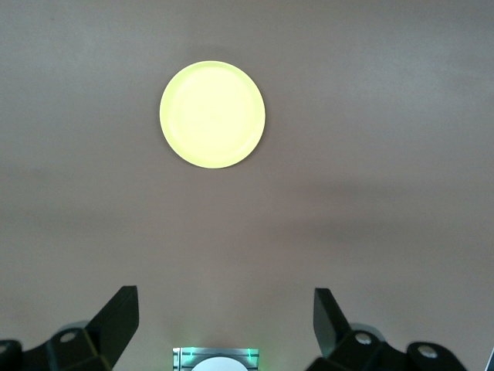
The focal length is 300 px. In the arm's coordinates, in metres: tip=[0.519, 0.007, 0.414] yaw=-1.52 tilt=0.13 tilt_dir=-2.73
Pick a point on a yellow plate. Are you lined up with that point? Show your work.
Yellow plate: pixel (211, 107)
Going straight down, the gripper lands at: (230, 166)
Gap right in the image ≈ -0.032 m
Gap up in the image ≈ 0.109 m
Image right, in the arm's axes = (cos(yaw), sin(yaw)) = (cos(-1.52), sin(-1.52)) = (0.051, -0.999)
Image up, in the arm's axes = (-sin(yaw), cos(yaw)) = (0.999, 0.051)
Move = gap right × image right + gap up × image up = -0.032 × (0.051, -0.999) + 0.109 × (0.999, 0.051) = (0.107, 0.038) m
Goal = tip + move = (0.519, 0.007) + (0.107, 0.038) = (0.626, 0.045) m
Length of the move = √(0.107² + 0.038²) = 0.114 m
Lined up (within 0.02 m)? 0.114 ≥ 0.02, so no
